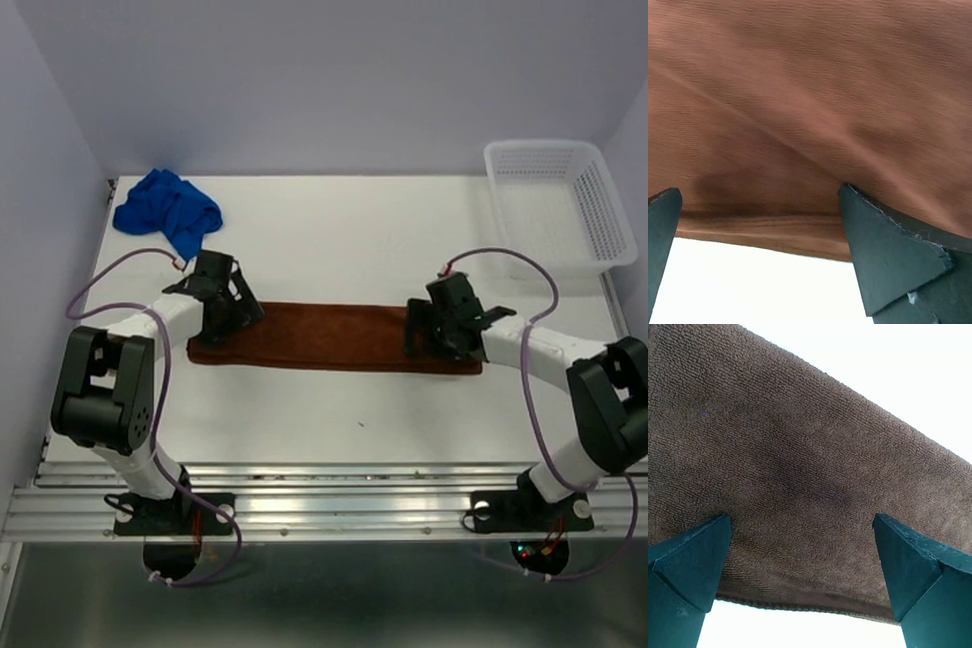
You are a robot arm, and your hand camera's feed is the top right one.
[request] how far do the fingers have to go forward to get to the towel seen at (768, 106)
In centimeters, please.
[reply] 2.4 centimeters.
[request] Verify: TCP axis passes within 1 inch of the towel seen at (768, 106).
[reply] No.
